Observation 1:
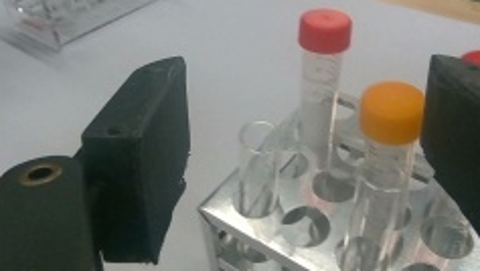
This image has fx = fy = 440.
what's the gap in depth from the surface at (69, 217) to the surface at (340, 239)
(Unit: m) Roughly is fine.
0.10
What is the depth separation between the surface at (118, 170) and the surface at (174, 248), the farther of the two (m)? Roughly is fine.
0.18
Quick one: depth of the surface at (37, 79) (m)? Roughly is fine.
0.39
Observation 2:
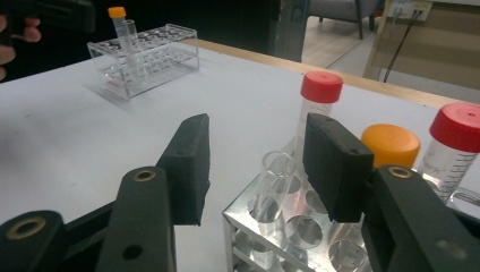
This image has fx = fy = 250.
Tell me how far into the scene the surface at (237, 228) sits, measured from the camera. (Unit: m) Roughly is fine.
0.14
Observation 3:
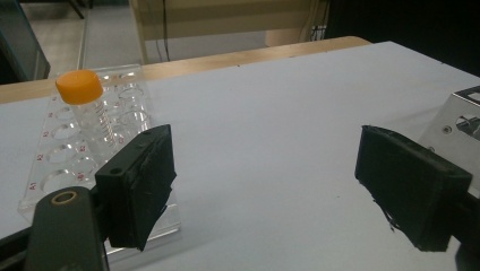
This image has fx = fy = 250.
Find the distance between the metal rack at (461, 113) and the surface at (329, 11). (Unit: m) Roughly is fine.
1.36
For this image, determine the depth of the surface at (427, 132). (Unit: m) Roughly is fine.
0.27
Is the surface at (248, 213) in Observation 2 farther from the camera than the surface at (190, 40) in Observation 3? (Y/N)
N
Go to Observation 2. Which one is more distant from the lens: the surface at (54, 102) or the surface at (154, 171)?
surface at (54, 102)
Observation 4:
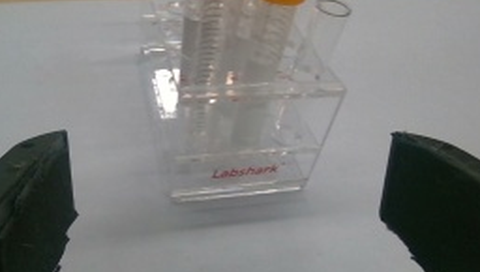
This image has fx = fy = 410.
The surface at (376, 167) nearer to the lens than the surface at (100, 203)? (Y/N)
N
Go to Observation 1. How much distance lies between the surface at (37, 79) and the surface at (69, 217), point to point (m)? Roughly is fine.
0.36
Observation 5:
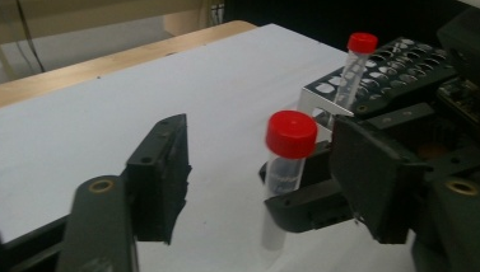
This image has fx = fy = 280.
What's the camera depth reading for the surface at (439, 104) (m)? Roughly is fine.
0.14
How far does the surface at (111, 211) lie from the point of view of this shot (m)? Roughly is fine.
0.06
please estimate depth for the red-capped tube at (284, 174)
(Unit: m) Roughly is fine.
0.12
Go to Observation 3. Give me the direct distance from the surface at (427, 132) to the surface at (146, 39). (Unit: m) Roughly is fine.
1.48
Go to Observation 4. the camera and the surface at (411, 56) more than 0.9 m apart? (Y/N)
N
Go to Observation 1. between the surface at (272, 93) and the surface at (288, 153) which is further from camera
surface at (272, 93)
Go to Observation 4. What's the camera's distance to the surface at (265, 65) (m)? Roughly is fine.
0.19
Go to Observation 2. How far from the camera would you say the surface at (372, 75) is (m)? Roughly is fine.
1.45
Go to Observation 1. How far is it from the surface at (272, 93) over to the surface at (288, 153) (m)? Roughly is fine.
0.16
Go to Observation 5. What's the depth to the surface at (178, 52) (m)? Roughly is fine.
0.47
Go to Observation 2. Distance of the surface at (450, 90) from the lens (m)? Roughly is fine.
1.70
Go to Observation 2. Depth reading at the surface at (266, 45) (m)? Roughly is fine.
1.58
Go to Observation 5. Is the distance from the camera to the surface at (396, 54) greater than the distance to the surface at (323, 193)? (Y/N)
Y
